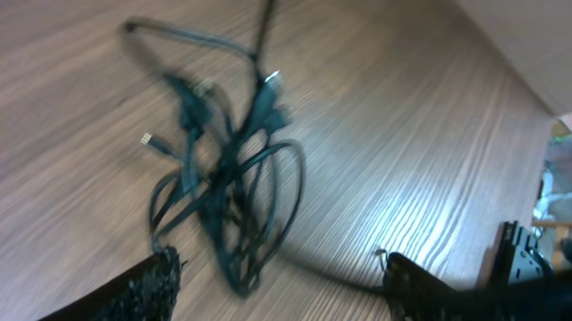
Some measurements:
Depth estimate for pixel 275,213, please. Give it in m. A rough figure will do. Answer: 0.32 m.
Give the 3D distance separating pixel 416,292 and pixel 275,213. Give it in m. A rough figure will do. Answer: 0.25 m.
Let me know the depth of pixel 459,144. Give it in m. A rough figure will do. Answer: 0.49 m.
Judging by depth only, is pixel 115,174 nearer to the viewer than pixel 307,142? Answer: Yes.
